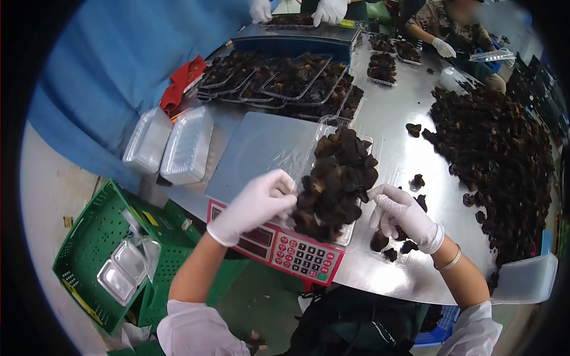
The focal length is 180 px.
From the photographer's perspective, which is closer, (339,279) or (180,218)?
(339,279)

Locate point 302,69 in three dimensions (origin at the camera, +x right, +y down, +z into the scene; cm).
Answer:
(1.2, -30.1, 42.8)

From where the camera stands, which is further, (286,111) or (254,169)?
(286,111)

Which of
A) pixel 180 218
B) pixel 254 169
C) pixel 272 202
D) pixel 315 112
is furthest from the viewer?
pixel 180 218

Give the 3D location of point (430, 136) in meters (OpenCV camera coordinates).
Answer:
(0.402, -0.134, 0.434)

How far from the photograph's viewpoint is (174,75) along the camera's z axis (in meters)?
0.638

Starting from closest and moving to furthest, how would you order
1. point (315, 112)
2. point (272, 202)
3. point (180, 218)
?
point (272, 202) < point (315, 112) < point (180, 218)

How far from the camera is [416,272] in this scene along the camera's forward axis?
12.50 inches

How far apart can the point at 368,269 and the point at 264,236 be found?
0.235 m

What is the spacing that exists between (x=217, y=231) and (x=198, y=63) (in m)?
0.934

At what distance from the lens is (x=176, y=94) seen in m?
0.623

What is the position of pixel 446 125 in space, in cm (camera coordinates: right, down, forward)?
(48.8, -18.3, 42.9)

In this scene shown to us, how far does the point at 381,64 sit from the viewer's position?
1.771 feet

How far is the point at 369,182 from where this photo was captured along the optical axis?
0.937 ft

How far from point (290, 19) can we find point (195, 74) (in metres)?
0.528

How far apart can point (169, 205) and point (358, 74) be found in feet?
3.867

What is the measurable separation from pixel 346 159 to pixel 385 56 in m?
0.615

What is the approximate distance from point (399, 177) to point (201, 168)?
0.527 meters

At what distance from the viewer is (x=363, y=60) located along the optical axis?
0.604m

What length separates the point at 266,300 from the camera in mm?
1053

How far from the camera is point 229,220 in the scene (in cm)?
23.1

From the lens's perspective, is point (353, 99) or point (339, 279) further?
point (353, 99)

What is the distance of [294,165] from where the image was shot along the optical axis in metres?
0.339
